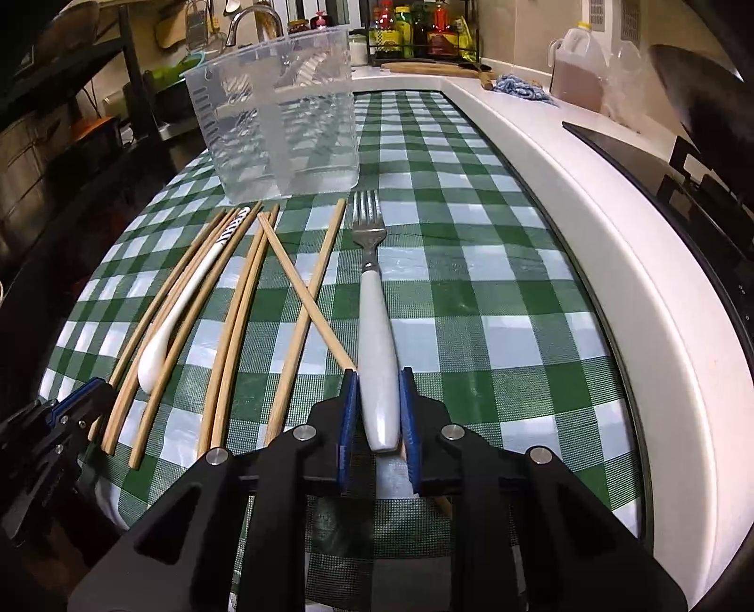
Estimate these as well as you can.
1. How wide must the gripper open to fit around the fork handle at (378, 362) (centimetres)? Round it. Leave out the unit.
2
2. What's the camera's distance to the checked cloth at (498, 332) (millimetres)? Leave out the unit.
149
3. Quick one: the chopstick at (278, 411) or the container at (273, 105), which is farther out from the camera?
container
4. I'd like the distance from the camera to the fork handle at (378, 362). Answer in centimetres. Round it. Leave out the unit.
13
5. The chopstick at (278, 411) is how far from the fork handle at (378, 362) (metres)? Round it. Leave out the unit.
0.05
